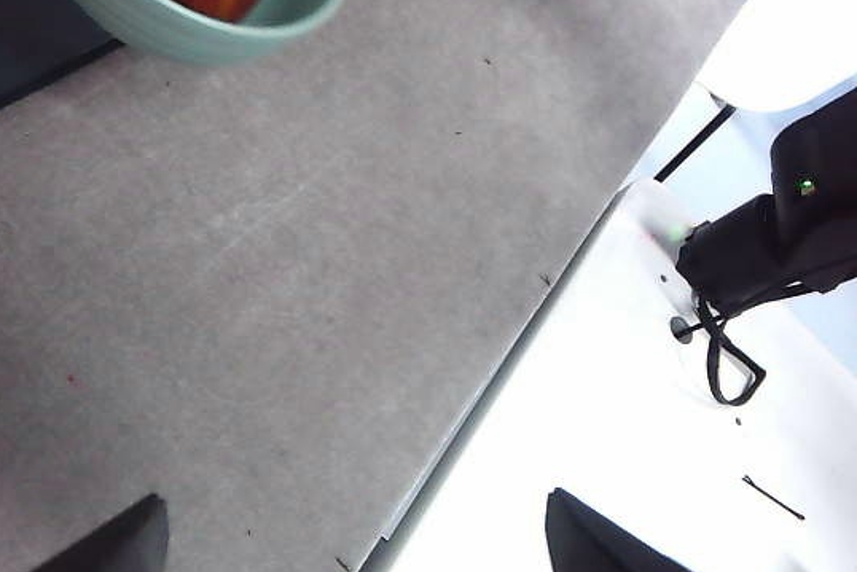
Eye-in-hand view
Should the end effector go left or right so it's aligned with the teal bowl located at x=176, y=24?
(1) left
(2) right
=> 1
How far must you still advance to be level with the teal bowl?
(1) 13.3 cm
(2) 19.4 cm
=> 2
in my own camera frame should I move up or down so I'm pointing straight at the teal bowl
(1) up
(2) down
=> 1
